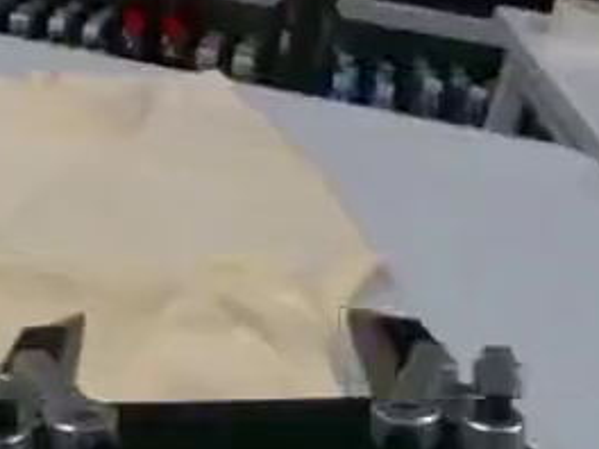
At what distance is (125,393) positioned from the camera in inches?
10.85

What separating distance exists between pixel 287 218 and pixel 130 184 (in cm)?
9.0

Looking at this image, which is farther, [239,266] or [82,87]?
[82,87]

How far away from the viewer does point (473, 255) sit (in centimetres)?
43.3

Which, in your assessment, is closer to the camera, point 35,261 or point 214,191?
point 35,261

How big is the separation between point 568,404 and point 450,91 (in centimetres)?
113.9

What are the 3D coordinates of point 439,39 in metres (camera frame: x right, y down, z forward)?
(0.267, -0.363, 1.497)

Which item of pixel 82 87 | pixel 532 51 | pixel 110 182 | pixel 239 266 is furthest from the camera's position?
pixel 532 51

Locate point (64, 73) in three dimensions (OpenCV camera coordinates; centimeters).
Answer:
(-17.5, -11.2, 53.7)

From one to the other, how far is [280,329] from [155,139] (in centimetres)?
19.4

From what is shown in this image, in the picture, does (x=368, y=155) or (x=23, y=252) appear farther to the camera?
(x=368, y=155)

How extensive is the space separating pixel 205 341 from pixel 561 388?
15.7 cm

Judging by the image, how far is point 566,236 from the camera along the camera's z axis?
481 millimetres

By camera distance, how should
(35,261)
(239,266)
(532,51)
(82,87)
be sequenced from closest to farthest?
(35,261) → (239,266) → (82,87) → (532,51)

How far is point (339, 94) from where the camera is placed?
4.493 feet

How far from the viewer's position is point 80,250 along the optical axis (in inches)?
13.76

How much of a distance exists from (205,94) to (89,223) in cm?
21.4

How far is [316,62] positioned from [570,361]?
3.138 ft

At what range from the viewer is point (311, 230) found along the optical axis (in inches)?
16.44

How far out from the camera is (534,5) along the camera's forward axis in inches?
52.51

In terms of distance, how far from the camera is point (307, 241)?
0.41 meters

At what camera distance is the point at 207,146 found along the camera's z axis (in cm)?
48.6

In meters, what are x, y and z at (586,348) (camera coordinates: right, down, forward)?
(0.134, 0.058, 0.378)
